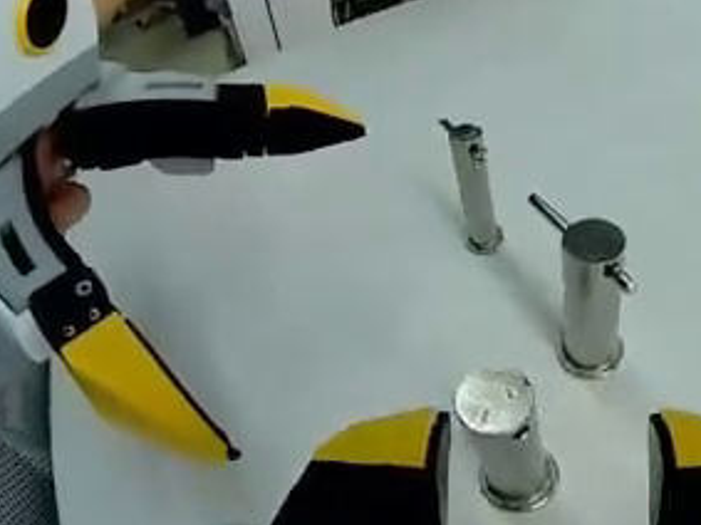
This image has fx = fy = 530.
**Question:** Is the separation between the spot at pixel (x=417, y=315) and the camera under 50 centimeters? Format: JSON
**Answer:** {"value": true}

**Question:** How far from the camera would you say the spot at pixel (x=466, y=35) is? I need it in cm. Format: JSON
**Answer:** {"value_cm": 41.5}

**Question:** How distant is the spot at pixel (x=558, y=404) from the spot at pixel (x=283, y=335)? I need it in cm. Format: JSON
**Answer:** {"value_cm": 12.5}

